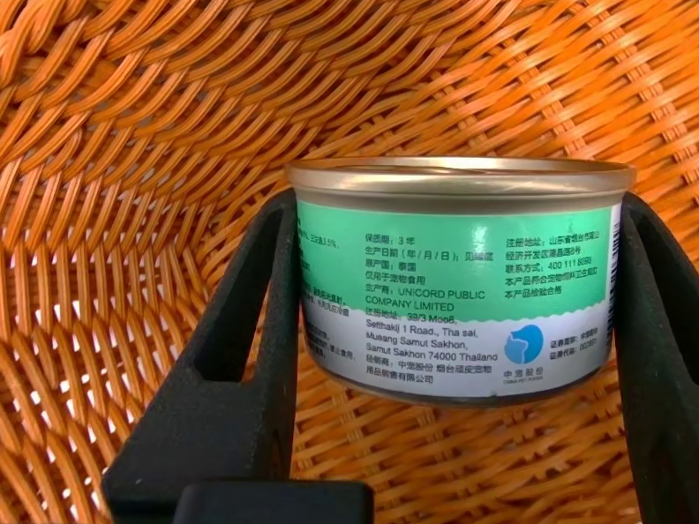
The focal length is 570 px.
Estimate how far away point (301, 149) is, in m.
0.18
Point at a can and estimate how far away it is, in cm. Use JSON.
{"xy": [458, 247], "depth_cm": 9.1}
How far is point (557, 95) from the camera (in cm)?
15.0
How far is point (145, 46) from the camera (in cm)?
12.7
